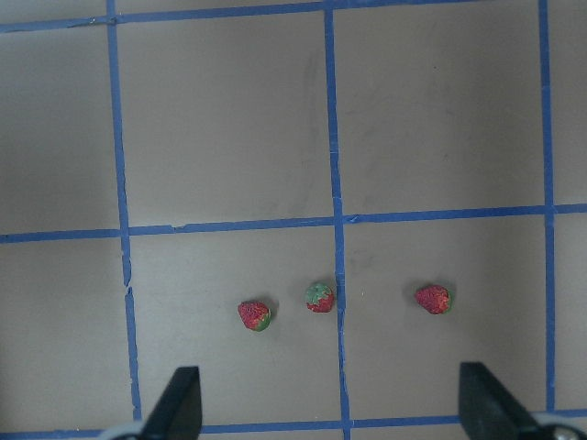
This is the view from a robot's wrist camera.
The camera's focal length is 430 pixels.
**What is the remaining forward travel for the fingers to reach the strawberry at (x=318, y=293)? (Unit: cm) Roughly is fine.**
30 cm ahead.

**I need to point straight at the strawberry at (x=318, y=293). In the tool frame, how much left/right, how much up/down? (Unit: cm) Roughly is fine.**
It's 1 cm to the right and 5 cm down.

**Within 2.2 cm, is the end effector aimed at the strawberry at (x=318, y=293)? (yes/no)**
no

